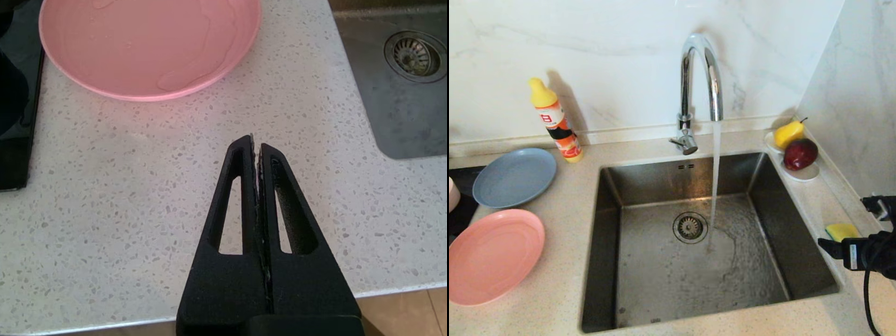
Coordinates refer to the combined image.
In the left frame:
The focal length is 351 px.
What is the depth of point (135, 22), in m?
0.35
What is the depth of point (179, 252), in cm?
26.3
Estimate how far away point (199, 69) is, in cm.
32.6
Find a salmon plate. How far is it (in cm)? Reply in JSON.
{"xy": [150, 28], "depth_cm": 35.2}
